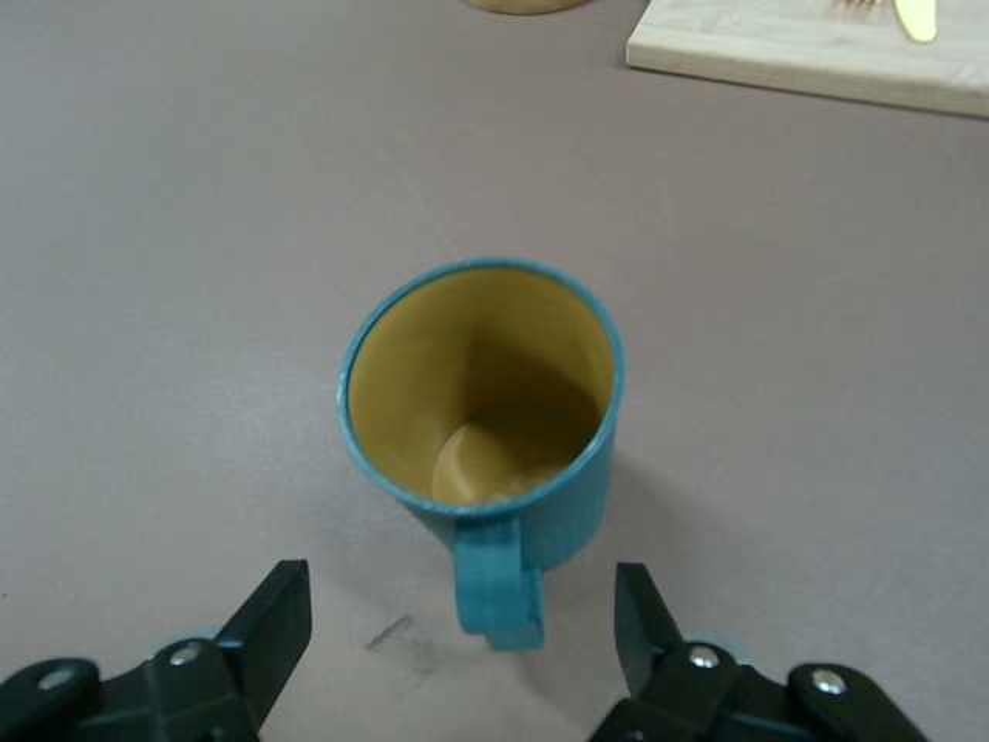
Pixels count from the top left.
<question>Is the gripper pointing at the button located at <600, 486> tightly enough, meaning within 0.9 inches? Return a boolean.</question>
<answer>button not visible</answer>
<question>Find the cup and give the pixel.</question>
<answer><482, 405></answer>
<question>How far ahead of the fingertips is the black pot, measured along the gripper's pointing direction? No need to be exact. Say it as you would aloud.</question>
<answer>not in frame</answer>
